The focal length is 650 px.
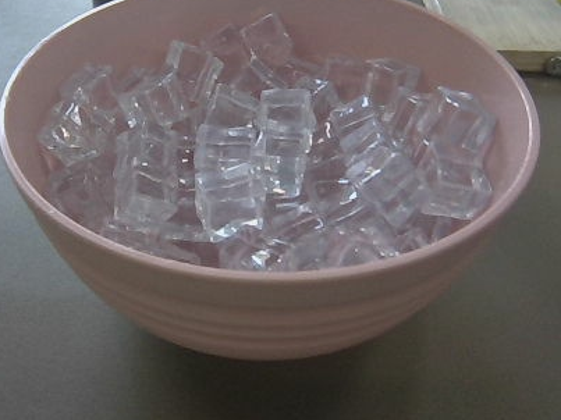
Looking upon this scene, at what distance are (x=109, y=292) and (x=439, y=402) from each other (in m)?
0.14

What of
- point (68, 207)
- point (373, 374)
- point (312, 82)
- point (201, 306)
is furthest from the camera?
point (312, 82)

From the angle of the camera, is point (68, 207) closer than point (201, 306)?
No

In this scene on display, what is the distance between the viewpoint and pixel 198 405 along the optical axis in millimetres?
253

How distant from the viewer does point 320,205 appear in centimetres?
26.3

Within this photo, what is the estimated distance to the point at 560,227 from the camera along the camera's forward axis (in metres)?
0.34

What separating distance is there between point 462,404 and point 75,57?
0.21m

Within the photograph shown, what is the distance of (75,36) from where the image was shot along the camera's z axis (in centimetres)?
27.4

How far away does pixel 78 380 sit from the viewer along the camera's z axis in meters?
0.26

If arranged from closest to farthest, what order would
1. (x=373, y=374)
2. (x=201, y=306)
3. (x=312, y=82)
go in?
1. (x=201, y=306)
2. (x=373, y=374)
3. (x=312, y=82)

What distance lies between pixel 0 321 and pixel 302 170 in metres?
0.15

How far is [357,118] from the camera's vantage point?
0.29 meters

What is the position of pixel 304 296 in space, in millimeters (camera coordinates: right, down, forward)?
(6, 24, 182)

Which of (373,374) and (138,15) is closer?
(373,374)

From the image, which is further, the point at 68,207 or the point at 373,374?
the point at 373,374

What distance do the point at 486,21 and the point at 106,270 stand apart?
0.37m

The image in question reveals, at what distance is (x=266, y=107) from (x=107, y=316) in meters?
0.12

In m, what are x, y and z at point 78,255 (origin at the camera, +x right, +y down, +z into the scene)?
(-0.063, 0.014, 0.198)

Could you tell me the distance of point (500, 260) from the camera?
1.044 ft

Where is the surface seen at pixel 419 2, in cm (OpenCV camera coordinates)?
(11.1, -16.7, 52.3)

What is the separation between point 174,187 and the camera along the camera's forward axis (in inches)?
10.41

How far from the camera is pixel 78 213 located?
24.7 centimetres

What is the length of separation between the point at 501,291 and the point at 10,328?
0.22 meters
